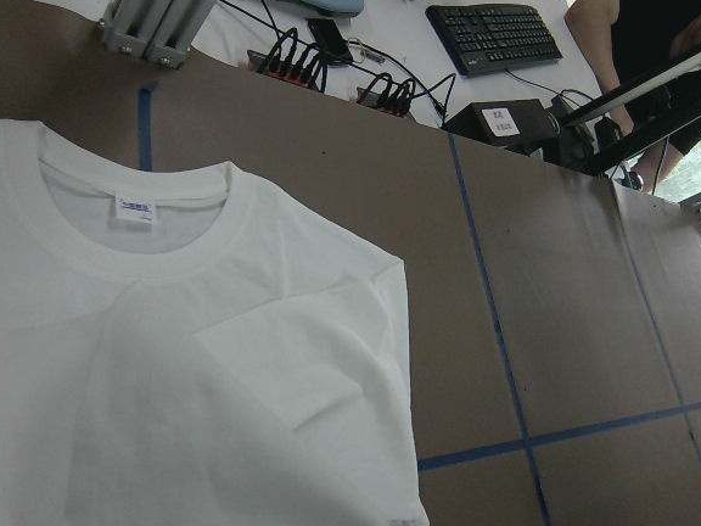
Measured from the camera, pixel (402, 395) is 523 millimeters away.
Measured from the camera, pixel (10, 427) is 335 millimeters away.
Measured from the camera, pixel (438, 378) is 567 millimeters away.
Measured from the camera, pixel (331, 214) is 565 millimeters away.
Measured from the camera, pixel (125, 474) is 355 millimeters away.
